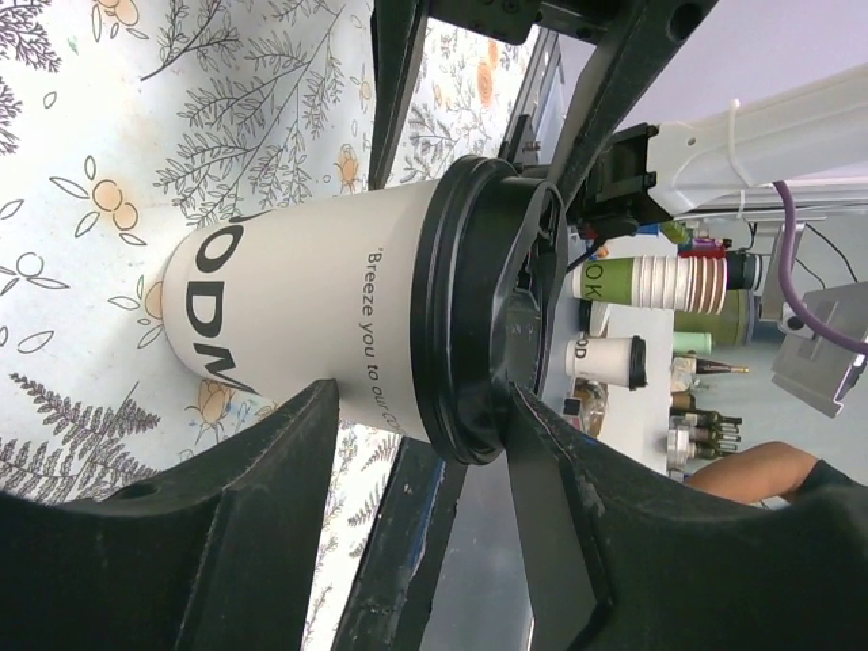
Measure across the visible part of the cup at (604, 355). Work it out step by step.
Real size ≈ 7.5 cm
Opposite edges: (604, 338), (606, 384)
Size in the image = √((606 - 604)² + (384 - 338)²) = 46 px
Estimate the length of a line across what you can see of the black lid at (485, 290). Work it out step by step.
Real size ≈ 8.0 cm
Opposite edges: (453, 458), (509, 165)
Size in the image = √((509 - 453)² + (458 - 165)²) = 298 px
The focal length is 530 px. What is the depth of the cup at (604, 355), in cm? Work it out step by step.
Depth = focal length × real size / size in the image = 530 × 7.5 / 46 = 86.4 cm
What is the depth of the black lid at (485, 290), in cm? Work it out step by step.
Depth = focal length × real size / size in the image = 530 × 8.0 / 298 = 14.2 cm
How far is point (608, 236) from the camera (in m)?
0.498
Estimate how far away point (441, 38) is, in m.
0.374
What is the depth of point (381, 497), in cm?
33.3
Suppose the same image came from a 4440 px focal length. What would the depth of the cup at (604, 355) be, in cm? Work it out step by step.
Depth = focal length × real size / size in the image = 4440 × 7.5 / 46 = 723.9 cm
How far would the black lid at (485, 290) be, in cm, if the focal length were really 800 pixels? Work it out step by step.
Depth = focal length × real size / size in the image = 800 × 8.0 / 298 = 21.5 cm
